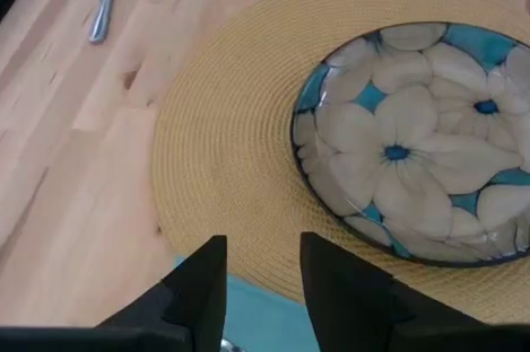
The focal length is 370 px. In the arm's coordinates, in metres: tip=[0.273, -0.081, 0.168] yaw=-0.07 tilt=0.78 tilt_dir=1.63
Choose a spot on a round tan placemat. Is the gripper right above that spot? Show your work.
Round tan placemat: at (231, 191)
Spot straight below the gripper: (277, 308)
Offset right in the image ≈ -0.035 m
Offset up in the image ≈ 0.099 m
Image right, in the arm's axes = (cos(yaw), sin(yaw)) = (cos(-0.07), sin(-0.07)) = (0.998, -0.070)
Image up, in the arm's axes = (-sin(yaw), cos(yaw)) = (0.070, 0.998)
Move = offset right × image right + offset up × image up = -0.035 × (0.998, -0.070) + 0.099 × (0.070, 0.998) = (-0.028, 0.101) m
Goal = tip + move = (0.273, -0.081) + (-0.028, 0.101) = (0.245, 0.020) m
Distance to move = √((-0.028)² + 0.101²) = 0.105 m
Lined up (within 0.02 m)? 0.105 ≥ 0.02, so no
